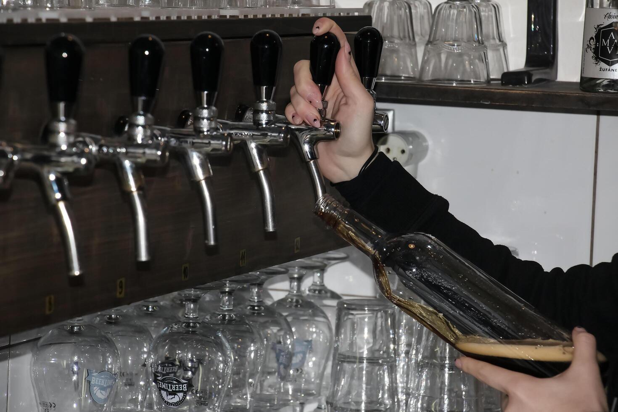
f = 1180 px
object length the glass bottle located at (456,298): 1.0 ft
the upside-down drinking glass located at (306,335) compared to the glass bottle located at (456,298), nearer: The glass bottle
max dimension of the upside-down drinking glass located at (306,335): 0.6 ft
